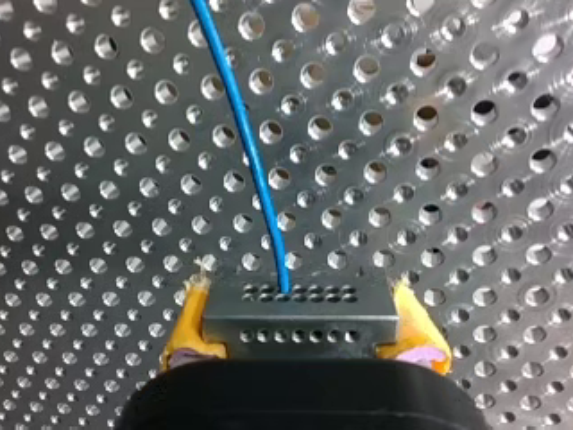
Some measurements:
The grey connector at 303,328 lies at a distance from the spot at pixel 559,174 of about 5 inches.
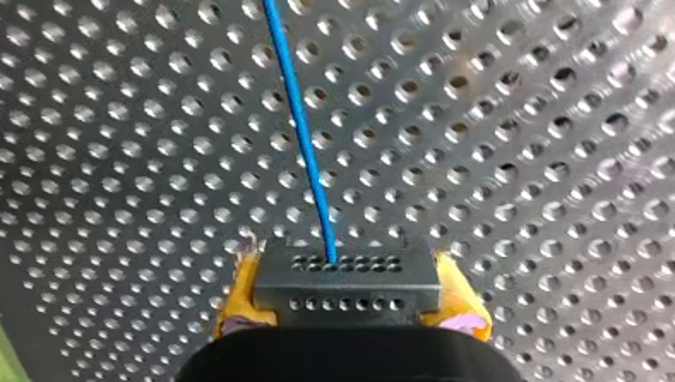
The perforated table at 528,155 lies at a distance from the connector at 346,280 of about 5 inches.
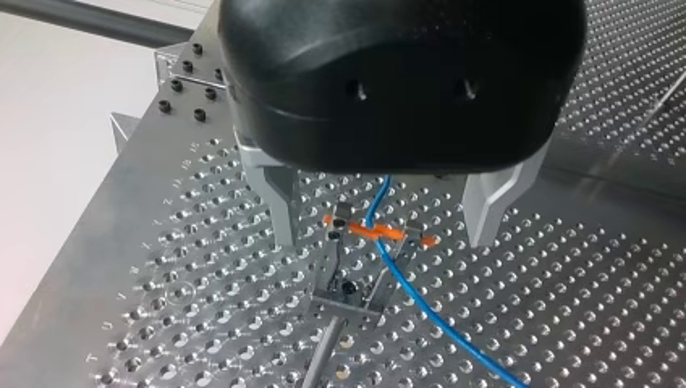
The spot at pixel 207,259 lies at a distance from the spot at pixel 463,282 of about 7 inches.
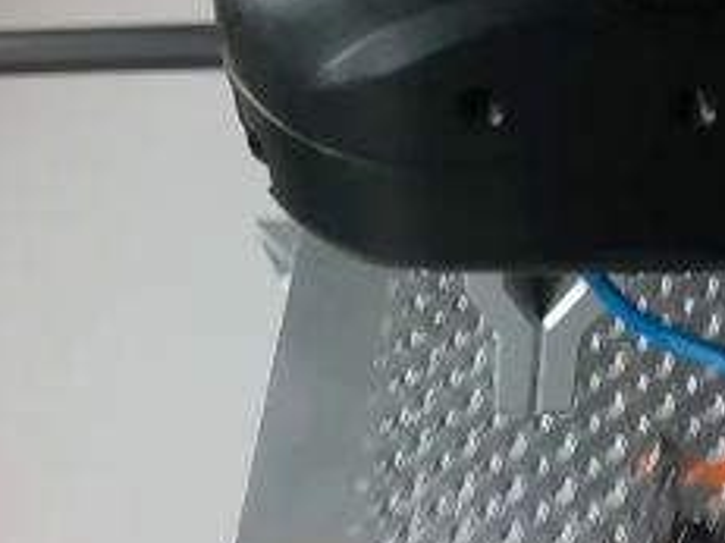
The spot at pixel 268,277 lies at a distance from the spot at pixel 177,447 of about 4 inches.
